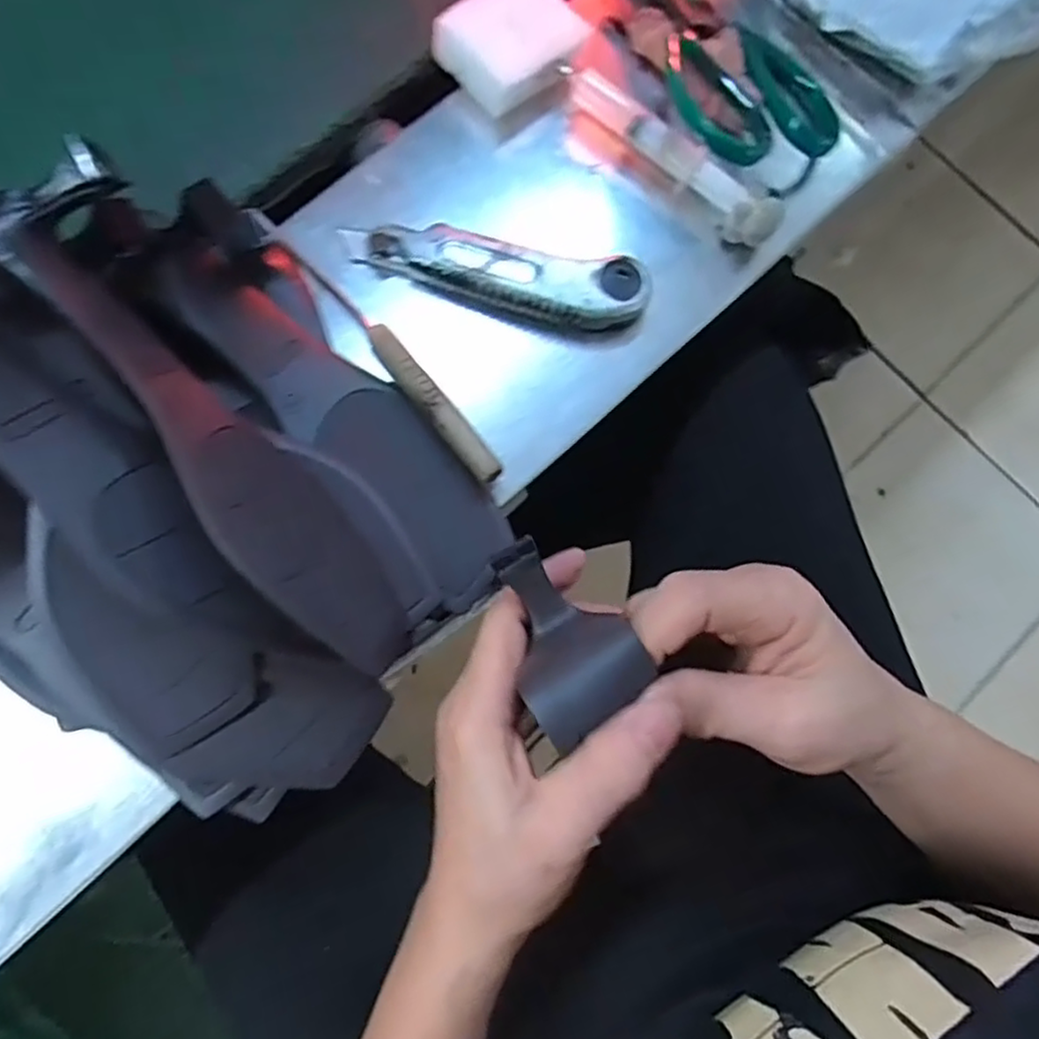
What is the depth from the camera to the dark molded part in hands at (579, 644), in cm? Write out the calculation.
Opposite edges: (491, 562), (615, 715)
Physical span across the view ~ 7.3 cm
Apparent span = sqrt((615 - 491)**2 + (715 - 562)**2) = 197 px
Focal length ~ 690 px
Depth = focal length * physical span / apparent span = 690 * 7.3 / 197 = 25.6 cm
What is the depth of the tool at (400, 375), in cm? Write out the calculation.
Opposite edges: (281, 237), (494, 481)
Physical span across the view ~ 16.8 cm
Apparent span = sqrt((494 - 281)**2 + (481 - 237)**2) = 324 px
Depth = focal length * physical span / apparent span = 690 * 16.8 / 324 = 35.8 cm
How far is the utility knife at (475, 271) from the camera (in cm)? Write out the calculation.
Opposite edges: (345, 249), (648, 302)
Physical span across the view ~ 16.5 cm
Apparent span = sqrt((648 - 345)**2 + (302 - 249)**2) = 308 px
Depth = focal length * physical span / apparent span = 690 * 16.5 / 308 = 37.0 cm
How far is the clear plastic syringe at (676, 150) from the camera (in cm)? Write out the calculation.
Opposite edges: (571, 93), (771, 234)
Physical span across the view ~ 13.7 cm
Apparent span = sqrt((771 - 571)**2 + (234 - 93)**2) = 245 px
Depth = focal length * physical span / apparent span = 690 * 13.7 / 245 = 38.6 cm
